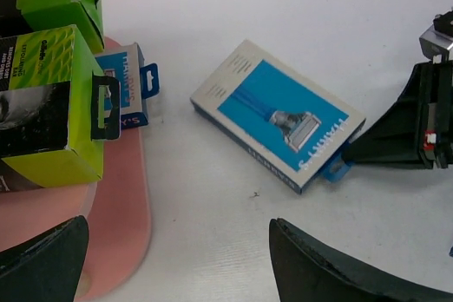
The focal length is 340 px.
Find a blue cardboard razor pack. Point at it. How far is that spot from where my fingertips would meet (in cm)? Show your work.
Where the fingertips would meet: pixel (179, 223), depth ≈ 14.9 cm
Blue cardboard razor pack: pixel (290, 123), depth ≈ 41.7 cm
Ahead = object depth - fingertip depth = 41.7 - 14.9 = 26.8 cm
Right of the fingertips ≈ 12.7 cm
Down from the fingertips ≈ -9.1 cm
Distance = √(ahead² + right² + down²) = √(26.8² + 12.7² + (-9.1)²) = 31.0 cm
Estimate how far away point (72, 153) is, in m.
0.204
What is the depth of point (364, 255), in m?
0.388
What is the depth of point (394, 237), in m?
0.390
